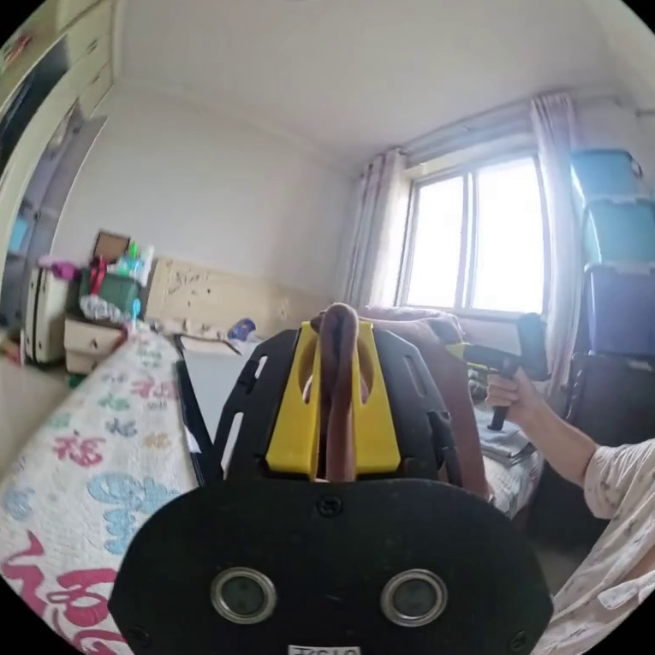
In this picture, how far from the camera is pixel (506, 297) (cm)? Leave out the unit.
202.1
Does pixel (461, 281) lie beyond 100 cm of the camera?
yes
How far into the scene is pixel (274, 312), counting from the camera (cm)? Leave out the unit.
324.7
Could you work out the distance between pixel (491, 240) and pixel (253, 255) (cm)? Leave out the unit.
296.5
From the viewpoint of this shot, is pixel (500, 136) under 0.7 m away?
no
